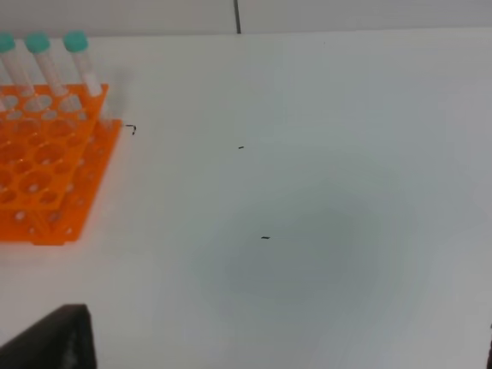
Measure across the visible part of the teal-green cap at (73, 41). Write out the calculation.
Actual size ~ 2.1 cm
Edges: (64, 43), (86, 39)
Size in the image = sqrt((86 - 64)**2 + (43 - 39)**2) = 22 px
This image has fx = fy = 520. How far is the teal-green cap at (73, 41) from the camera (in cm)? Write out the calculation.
Depth = focal length * actual size / size in the image = 520 * 2.1 / 22 = 49.6 cm
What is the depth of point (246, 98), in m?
0.609
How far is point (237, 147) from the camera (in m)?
0.553
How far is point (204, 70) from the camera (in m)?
0.648
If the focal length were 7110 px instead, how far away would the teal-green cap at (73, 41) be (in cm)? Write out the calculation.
Depth = focal length * actual size / size in the image = 7110 * 2.1 / 22 = 678.7 cm
